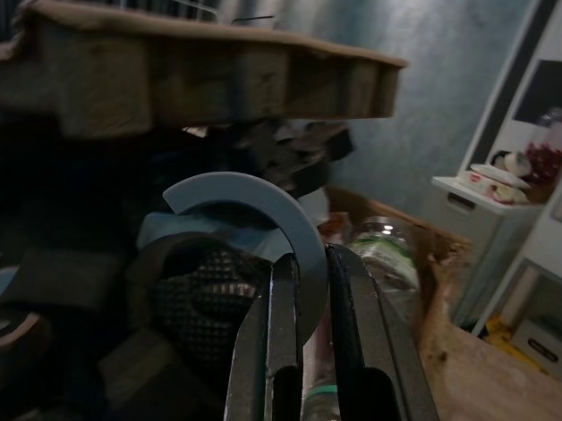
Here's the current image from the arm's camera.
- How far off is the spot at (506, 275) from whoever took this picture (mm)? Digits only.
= 1173
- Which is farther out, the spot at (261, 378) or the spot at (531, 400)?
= spot at (531, 400)
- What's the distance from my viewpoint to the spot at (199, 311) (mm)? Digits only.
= 108
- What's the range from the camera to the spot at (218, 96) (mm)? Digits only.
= 196
